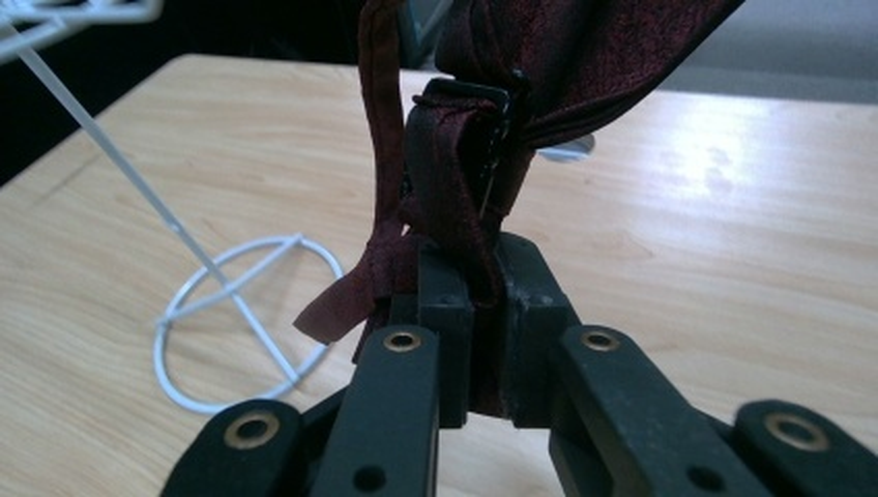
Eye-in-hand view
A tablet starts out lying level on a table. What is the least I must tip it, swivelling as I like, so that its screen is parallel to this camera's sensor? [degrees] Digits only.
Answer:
40
